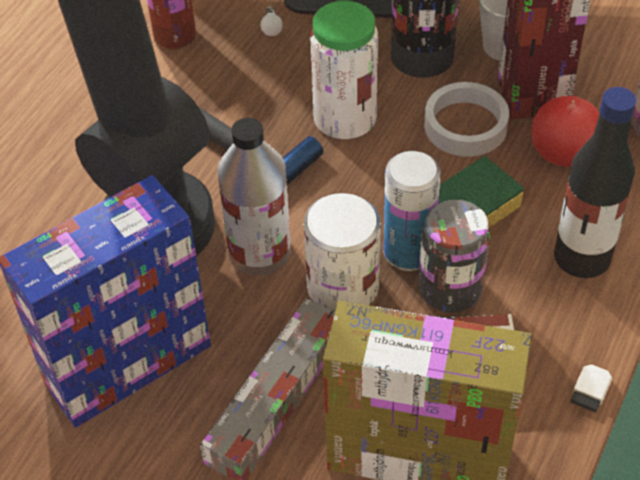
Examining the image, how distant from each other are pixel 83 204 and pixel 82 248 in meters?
0.309

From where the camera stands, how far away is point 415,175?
1.184m

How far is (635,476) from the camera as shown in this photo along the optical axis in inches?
80.76

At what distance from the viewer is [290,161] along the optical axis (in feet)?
4.410

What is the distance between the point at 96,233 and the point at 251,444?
0.238m

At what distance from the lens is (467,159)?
1375 mm

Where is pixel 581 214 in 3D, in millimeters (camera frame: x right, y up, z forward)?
(255, 25, 1197)

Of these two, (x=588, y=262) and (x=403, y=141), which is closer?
(x=588, y=262)

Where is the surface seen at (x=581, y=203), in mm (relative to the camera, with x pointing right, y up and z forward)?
(253, 35, 1186)

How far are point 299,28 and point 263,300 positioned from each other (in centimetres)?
41.4

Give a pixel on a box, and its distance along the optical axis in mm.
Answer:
[269, 394], 1145 mm

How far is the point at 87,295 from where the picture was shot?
1051mm

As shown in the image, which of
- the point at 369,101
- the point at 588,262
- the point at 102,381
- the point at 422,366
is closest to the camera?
the point at 422,366

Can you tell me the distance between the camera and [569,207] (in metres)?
1.208

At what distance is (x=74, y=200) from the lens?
135.1 cm

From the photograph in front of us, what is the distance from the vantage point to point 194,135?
3.957 feet

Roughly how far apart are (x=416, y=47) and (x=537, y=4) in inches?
7.29

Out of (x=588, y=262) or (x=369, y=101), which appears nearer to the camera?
(x=588, y=262)
